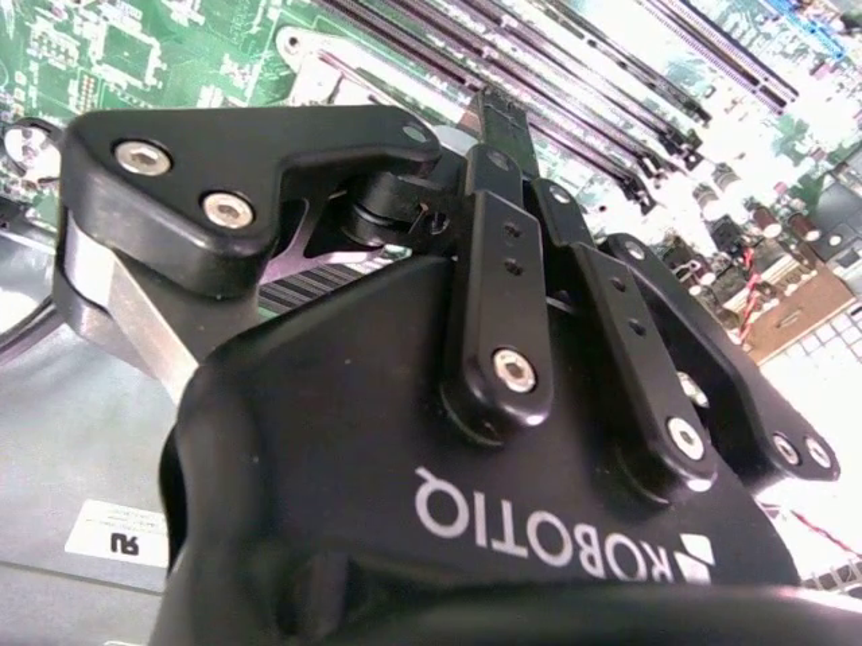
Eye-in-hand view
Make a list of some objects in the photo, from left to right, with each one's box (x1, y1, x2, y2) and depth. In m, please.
1. green circuit board: [0, 0, 862, 219], 0.172 m
2. black memory slot: [544, 0, 712, 127], 0.162 m
3. black memory slot: [638, 0, 793, 114], 0.169 m
4. black memory slot: [659, 0, 799, 102], 0.162 m
5. red wire: [739, 248, 762, 342], 0.218 m

